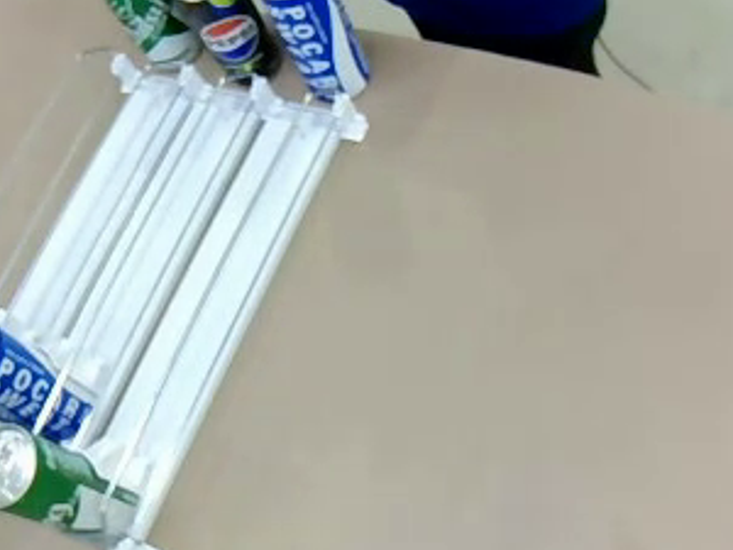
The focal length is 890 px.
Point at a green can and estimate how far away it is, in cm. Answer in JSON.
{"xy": [23, 475], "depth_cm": 50.2}
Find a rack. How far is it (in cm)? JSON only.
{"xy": [135, 275], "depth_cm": 69.4}
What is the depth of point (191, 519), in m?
0.61
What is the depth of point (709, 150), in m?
0.57
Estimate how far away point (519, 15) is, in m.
0.93
